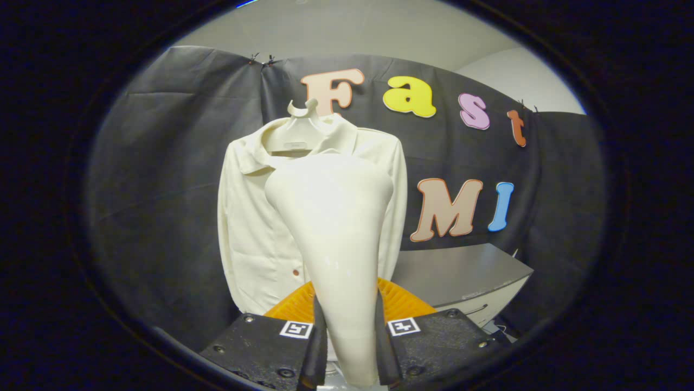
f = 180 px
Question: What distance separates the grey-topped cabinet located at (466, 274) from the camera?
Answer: 0.40 m

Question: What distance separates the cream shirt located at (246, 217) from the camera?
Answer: 0.33 m

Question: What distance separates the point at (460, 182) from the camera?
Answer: 0.67 m

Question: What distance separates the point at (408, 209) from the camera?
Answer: 0.70 m

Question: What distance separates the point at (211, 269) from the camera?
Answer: 0.42 m

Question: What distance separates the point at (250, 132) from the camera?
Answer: 0.56 m

